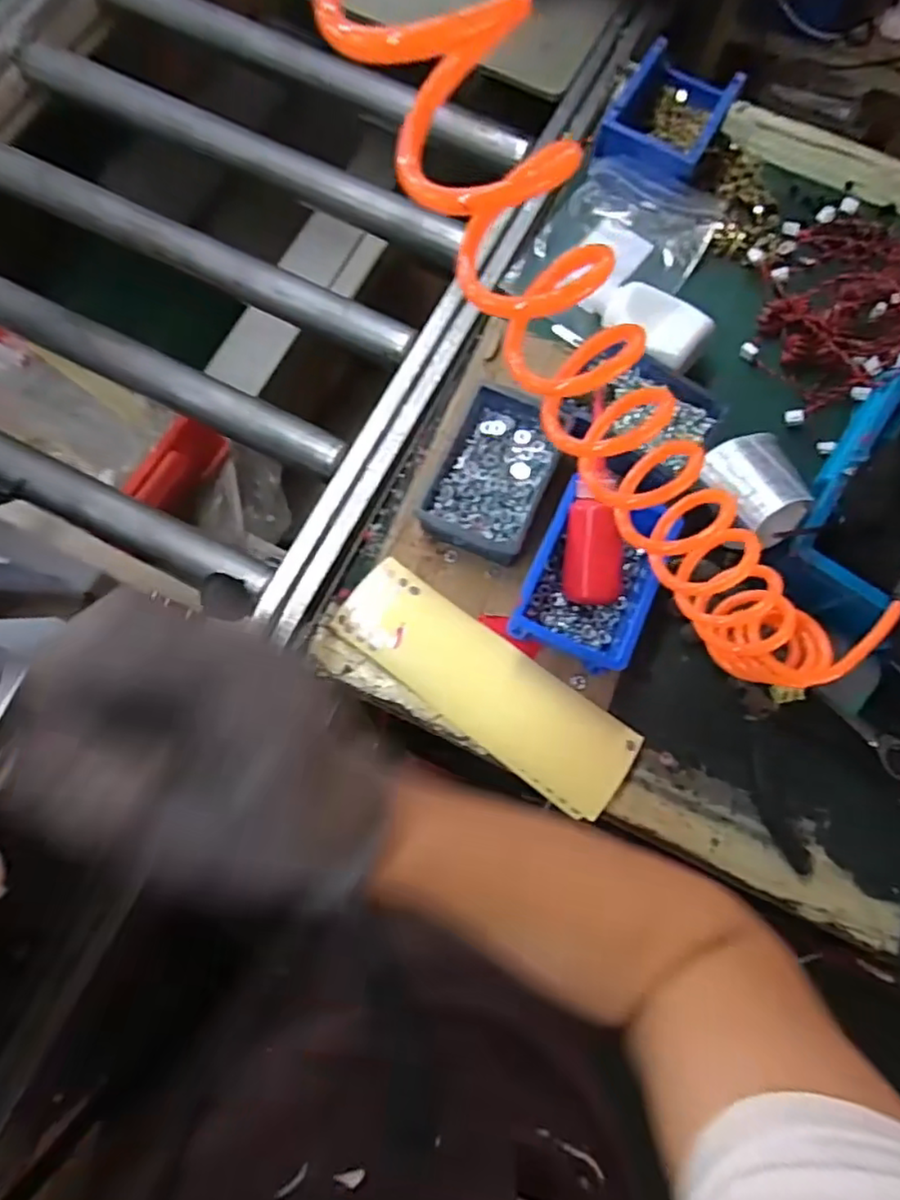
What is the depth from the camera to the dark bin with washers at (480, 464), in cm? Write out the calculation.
Opposite edges: (524, 397), (462, 548)
True size parallel to the image plane: about 14.5 cm
Size in pixels = sqrt((524 - 462)^2 + (548 - 397)^2) = 163 px
Focal length: about 640 px
Distance from the camera = focal length * true size / size in pixels = 640 * 14.5 / 163 = 56.9 cm
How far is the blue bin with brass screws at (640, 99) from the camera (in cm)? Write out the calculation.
Opposite edges: (664, 39), (595, 158)
True size parallel to the image plane: about 14.3 cm
Size in pixels = sqrt((664 - 595)^2 + (158 - 39)^2) = 138 px
Distance from the camera = focal length * true size / size in pixels = 640 * 14.3 / 138 = 66.3 cm
